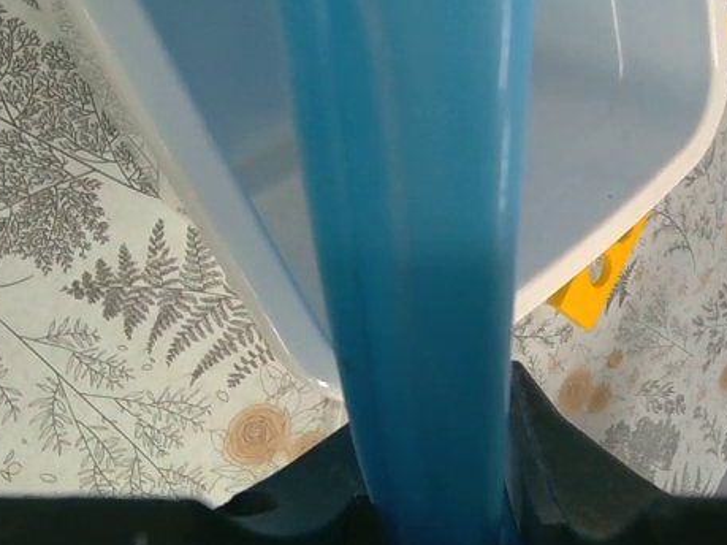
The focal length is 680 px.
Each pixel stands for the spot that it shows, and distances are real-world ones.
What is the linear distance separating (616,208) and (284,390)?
0.234 meters

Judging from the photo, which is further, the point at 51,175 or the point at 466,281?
the point at 51,175

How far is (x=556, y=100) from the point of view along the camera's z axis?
33.0 centimetres

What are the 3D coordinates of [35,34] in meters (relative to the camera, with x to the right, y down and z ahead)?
(-0.134, -0.099, 0.308)

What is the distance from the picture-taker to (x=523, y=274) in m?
0.250

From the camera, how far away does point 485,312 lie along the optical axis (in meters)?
0.069

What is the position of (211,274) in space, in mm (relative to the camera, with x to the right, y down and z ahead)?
(-78, 1, 374)

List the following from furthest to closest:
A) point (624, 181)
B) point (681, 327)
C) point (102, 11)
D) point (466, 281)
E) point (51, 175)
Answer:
point (681, 327) > point (51, 175) > point (624, 181) > point (102, 11) > point (466, 281)

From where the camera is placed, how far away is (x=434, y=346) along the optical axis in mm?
71

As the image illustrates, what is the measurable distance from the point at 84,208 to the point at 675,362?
559 mm

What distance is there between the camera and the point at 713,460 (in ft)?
2.480

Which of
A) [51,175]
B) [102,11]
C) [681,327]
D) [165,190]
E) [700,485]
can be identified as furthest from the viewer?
[700,485]

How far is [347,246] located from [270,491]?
0.103ft

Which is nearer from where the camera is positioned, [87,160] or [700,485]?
[87,160]

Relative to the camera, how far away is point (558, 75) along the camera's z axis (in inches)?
13.24

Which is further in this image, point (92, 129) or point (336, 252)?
point (92, 129)

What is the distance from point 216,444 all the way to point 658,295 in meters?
0.418

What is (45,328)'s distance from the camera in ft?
1.116

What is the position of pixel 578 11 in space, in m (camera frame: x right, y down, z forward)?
(0.103, -0.125, 0.315)

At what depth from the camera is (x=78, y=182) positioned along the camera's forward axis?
33.2 cm

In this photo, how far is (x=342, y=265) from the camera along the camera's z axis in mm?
69

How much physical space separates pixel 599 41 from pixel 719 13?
2.34 inches

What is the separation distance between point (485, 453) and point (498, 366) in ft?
0.039
